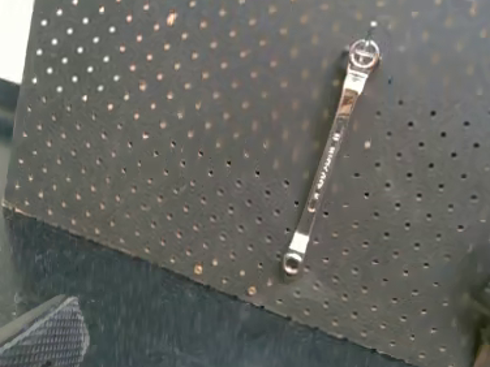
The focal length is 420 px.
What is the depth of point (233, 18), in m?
0.34
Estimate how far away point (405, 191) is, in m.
0.34
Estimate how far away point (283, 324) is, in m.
0.37
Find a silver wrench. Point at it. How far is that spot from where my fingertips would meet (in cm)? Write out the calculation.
Where the fingertips would meet: pixel (279, 320), depth ≈ 9.6 cm
Silver wrench: pixel (362, 54), depth ≈ 31.4 cm
Ahead = object depth - fingertip depth = 31.4 - 9.6 = 21.8 cm
Right of the fingertips ≈ 6.3 cm
Down from the fingertips ≈ -11.8 cm
Straight-line distance = √(ahead² + right² + down²) = √(21.8² + 6.3² + (-11.8)²) = 25.6 cm
